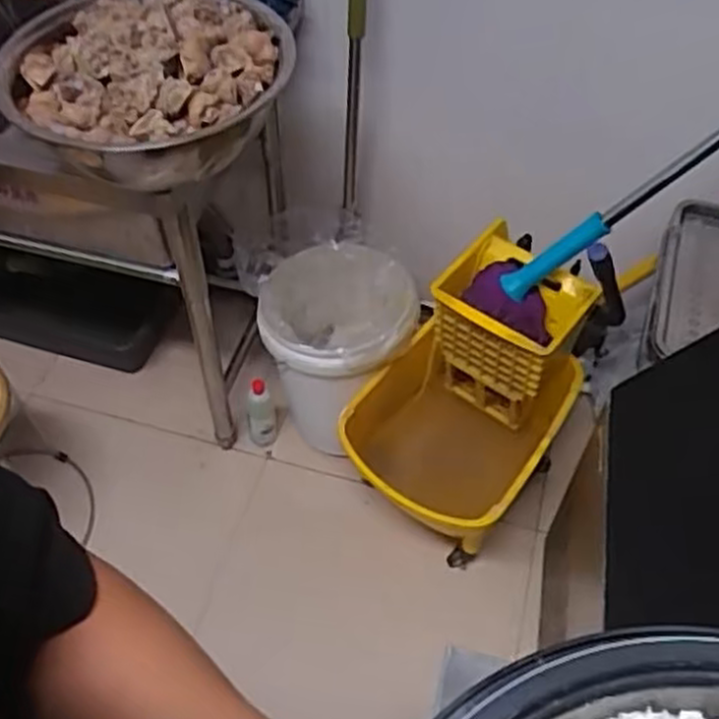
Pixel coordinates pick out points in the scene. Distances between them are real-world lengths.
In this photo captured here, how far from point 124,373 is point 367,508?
0.704m

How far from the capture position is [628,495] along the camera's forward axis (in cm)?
118.3

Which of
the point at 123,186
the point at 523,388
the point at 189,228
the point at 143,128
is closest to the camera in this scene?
the point at 143,128

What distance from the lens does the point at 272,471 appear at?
181.6cm

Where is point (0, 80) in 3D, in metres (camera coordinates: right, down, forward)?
(-0.506, -0.394, 1.078)

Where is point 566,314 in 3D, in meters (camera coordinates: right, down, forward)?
(0.383, -0.084, 1.461)

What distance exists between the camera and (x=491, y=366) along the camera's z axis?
4.777 ft

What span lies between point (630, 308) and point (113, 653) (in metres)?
1.796

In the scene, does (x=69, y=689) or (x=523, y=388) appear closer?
(x=69, y=689)

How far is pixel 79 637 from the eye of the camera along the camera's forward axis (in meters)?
0.363

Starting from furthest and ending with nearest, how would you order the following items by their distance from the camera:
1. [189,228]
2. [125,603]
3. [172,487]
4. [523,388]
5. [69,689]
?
1. [172,487]
2. [523,388]
3. [189,228]
4. [125,603]
5. [69,689]

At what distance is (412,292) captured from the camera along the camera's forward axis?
169.4 cm

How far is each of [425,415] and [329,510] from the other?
0.310 meters

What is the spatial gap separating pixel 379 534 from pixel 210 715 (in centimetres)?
140.7

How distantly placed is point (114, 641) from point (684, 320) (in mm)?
1249

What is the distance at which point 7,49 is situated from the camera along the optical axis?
1053mm

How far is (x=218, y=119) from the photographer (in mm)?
1030

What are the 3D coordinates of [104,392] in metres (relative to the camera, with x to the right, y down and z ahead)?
(-0.625, 0.082, 1.907)

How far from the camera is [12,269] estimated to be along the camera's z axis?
1888mm

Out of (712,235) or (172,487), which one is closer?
(712,235)

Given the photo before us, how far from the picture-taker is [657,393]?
1152 millimetres

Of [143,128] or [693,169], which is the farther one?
[693,169]

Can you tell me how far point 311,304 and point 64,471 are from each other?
2.169ft
